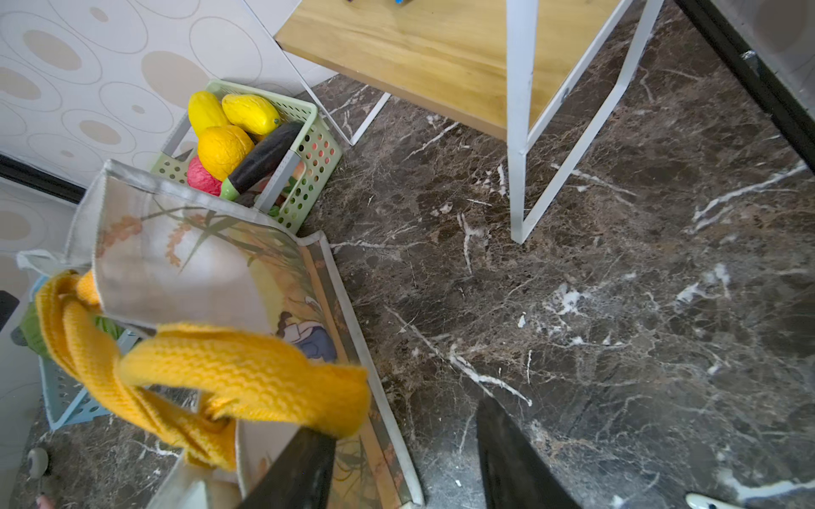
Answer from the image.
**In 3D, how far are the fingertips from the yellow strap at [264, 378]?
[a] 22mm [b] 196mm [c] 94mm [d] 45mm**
d

